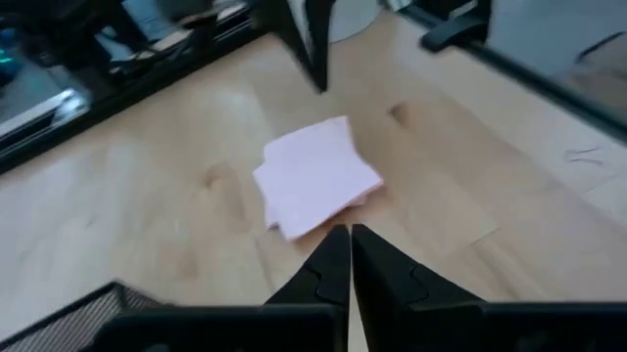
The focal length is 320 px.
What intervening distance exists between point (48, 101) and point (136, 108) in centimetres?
22.6

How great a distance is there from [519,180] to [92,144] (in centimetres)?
45.7

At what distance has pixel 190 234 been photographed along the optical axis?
25.2 cm

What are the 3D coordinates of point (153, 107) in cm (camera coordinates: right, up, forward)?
(-20.8, 9.2, 40.3)

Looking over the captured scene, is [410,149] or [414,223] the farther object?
[410,149]

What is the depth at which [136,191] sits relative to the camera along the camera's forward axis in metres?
0.309

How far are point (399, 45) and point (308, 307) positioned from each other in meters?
0.330

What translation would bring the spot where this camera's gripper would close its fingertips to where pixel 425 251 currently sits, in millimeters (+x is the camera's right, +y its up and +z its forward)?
(54, -23, 76)

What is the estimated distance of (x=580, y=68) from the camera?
119.6 cm

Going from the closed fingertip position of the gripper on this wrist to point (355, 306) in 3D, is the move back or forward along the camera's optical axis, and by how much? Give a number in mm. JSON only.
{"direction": "forward", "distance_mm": 68}

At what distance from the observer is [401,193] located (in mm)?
214

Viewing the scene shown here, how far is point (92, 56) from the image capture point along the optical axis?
1.276 feet

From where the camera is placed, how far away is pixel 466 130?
22.9cm

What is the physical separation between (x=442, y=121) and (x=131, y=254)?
10.63 inches

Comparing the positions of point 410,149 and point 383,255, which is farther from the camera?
point 410,149

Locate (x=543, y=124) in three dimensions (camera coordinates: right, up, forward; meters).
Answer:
(0.153, 0.037, 0.211)

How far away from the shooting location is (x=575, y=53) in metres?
1.251

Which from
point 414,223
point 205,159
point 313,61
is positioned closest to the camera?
point 414,223

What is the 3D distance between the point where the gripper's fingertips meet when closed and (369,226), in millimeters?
101

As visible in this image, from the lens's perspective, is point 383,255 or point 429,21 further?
point 429,21

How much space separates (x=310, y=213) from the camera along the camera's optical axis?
213 millimetres

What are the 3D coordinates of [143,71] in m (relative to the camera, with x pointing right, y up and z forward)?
(-0.234, 0.146, 0.426)

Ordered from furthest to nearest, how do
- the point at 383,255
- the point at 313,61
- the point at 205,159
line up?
the point at 205,159 > the point at 313,61 > the point at 383,255

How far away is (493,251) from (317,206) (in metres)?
0.107

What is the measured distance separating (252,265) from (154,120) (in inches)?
10.16

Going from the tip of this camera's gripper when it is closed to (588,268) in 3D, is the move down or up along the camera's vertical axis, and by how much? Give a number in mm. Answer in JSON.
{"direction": "down", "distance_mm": 25}

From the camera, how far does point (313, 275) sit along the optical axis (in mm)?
69
